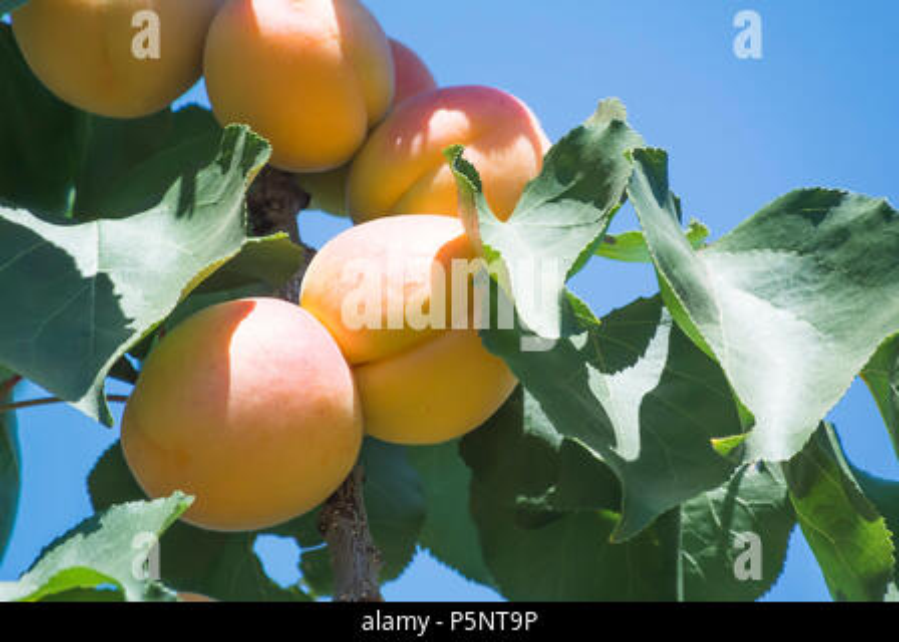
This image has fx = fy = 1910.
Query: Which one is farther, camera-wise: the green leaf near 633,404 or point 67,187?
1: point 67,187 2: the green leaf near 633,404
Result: 1
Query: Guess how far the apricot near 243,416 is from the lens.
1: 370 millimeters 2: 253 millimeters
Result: 1
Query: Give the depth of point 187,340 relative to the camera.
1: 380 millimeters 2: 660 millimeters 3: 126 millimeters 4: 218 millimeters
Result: 1
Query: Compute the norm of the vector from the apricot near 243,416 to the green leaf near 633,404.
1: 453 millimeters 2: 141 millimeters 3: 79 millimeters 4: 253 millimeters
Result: 3
